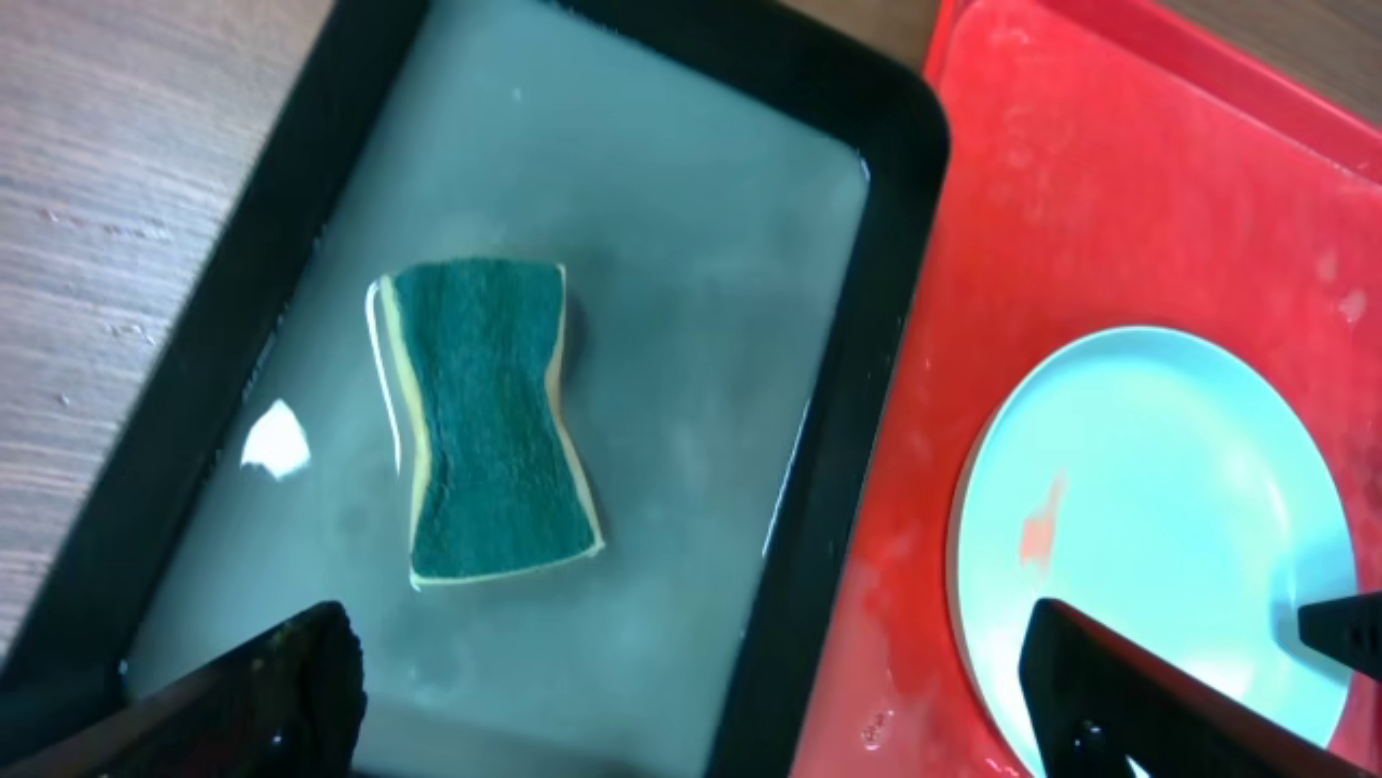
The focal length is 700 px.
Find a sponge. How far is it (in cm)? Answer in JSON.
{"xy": [506, 521], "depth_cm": 19.1}
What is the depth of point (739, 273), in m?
0.25
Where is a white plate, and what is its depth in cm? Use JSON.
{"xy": [1145, 435], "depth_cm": 28.8}
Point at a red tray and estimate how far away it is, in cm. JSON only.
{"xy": [1162, 195], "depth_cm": 31.2}
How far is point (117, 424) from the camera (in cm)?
19.8
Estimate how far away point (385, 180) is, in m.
0.23
